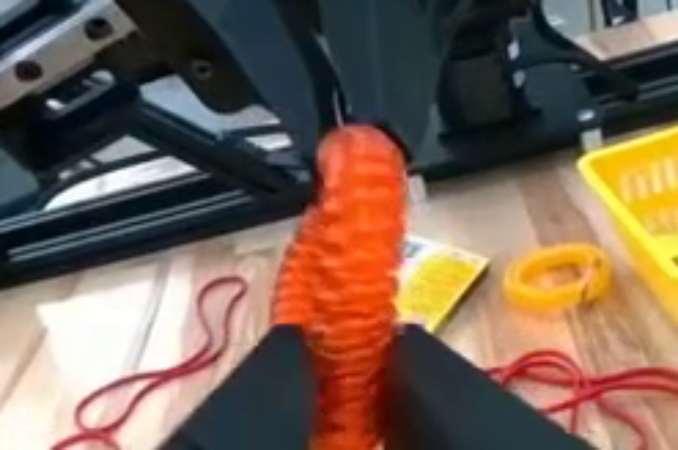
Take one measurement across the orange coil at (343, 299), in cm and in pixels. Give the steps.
True size ≈ 1.4 cm
Opposite edges: (277, 293), (394, 305)
Apparent size = sqrt((394 - 277)^2 + (305 - 293)^2) = 118 px
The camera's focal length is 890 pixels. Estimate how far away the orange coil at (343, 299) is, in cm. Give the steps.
Distance = focal length * true size / apparent size = 890 * 1.4 / 118 = 10.6 cm
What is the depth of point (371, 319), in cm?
10.1
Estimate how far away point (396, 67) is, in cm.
14.3
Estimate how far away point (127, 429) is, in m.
0.442
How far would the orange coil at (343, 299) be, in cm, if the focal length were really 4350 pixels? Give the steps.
Distance = focal length * true size / apparent size = 4350 * 1.4 / 118 = 51.6 cm
